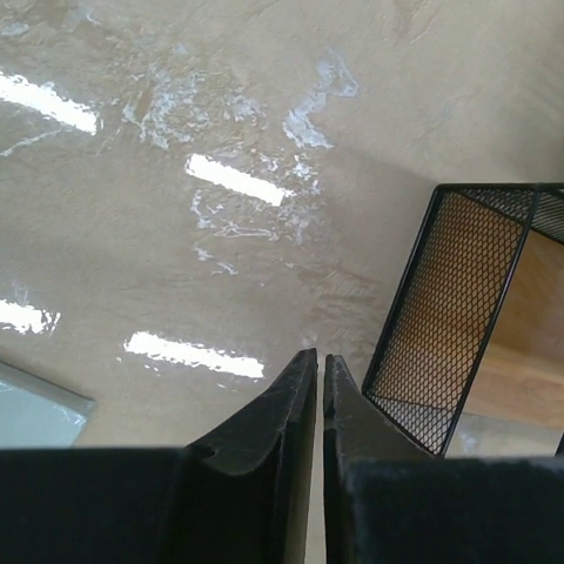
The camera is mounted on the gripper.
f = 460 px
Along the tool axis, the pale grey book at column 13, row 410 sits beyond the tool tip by 2.4 cm.
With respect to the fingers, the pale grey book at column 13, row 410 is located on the left.
